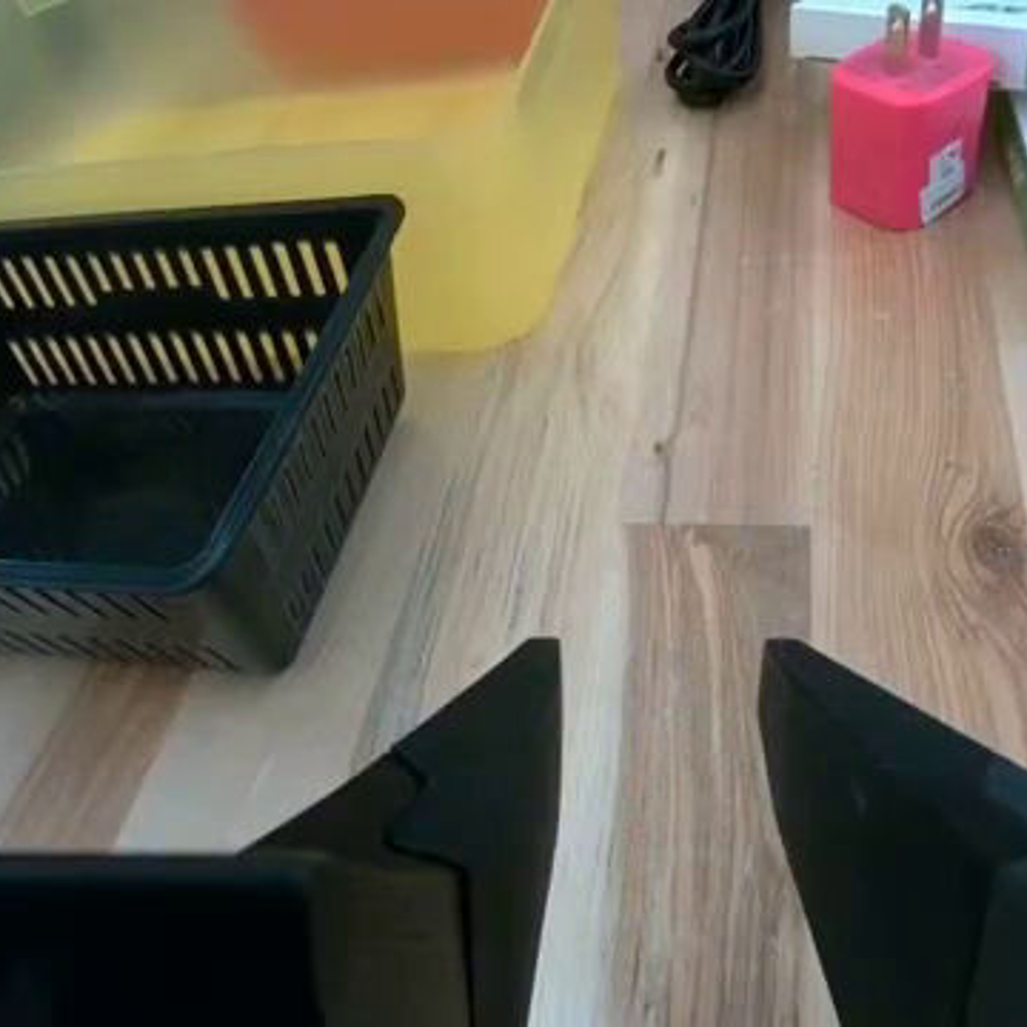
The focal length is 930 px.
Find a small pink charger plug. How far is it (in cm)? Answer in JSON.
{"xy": [908, 87], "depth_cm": 23.5}
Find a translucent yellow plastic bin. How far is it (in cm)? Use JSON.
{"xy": [98, 104], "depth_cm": 39.6}
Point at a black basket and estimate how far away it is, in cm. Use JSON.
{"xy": [35, 457], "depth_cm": 25.7}
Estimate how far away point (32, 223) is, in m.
0.234
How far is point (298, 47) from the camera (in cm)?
37.6
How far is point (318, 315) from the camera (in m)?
0.230
